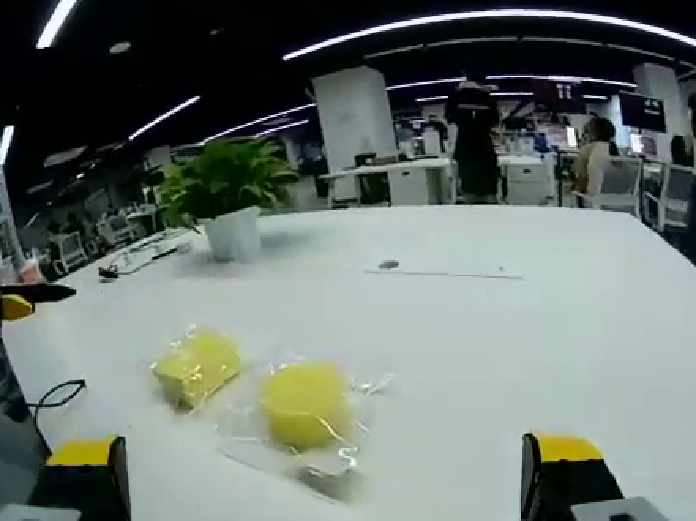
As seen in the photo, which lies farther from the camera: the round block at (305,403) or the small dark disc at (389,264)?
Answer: small dark disc
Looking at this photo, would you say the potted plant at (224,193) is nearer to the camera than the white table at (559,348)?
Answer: No
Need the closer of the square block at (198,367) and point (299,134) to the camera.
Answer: square block at (198,367)
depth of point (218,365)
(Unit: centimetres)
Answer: 34.1
